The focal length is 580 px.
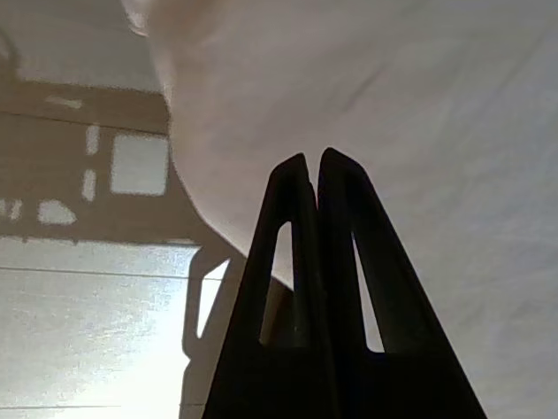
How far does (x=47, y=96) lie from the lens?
0.699 meters

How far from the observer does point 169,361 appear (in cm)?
83.6

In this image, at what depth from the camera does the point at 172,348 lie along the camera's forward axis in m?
0.833

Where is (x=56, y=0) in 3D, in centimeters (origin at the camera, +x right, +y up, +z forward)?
(-27.0, 25.2, 67.7)

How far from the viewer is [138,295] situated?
0.797 m

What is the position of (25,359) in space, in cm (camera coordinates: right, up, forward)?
(-34.4, -20.1, 76.6)

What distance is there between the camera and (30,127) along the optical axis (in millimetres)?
702

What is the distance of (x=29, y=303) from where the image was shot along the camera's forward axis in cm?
75.2

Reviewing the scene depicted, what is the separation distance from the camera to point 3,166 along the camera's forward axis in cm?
70.2

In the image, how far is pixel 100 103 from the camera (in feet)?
2.368

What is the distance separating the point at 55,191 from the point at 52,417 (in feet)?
1.064

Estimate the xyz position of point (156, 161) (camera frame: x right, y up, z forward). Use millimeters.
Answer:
(-165, 64, 761)

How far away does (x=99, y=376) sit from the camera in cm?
80.7
